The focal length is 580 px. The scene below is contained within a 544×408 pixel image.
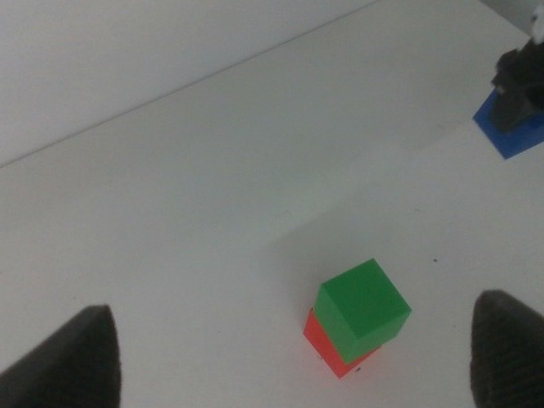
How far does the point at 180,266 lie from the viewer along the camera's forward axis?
0.559 meters

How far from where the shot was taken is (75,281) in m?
0.546

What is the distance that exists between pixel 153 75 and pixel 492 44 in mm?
464

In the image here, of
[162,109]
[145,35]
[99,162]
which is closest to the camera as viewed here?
[145,35]

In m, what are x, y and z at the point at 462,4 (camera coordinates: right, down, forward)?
(0.278, -0.292, 0.842)

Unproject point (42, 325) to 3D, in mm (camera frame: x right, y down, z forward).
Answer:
(-201, 107, 520)

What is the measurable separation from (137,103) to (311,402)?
373mm

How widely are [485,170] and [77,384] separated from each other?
0.616 m

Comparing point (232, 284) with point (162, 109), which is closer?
point (232, 284)

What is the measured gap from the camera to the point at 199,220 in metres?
0.593

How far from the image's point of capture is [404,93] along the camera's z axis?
2.364ft

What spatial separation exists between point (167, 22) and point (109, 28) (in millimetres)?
61

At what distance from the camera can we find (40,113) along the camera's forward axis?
58.3cm

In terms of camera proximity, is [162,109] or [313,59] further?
[313,59]

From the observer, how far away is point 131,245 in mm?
572

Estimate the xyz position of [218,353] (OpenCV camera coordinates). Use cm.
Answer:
(-4.6, 13.0, 50.7)

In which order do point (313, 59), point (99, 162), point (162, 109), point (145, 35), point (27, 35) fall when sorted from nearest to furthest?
point (27, 35)
point (145, 35)
point (99, 162)
point (162, 109)
point (313, 59)

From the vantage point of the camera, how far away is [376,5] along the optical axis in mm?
825

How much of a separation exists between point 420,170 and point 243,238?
0.709ft

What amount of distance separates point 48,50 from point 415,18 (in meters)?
0.507

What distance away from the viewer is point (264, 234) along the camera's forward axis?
585mm

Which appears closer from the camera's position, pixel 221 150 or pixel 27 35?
pixel 27 35

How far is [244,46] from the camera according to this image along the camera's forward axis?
0.682 m
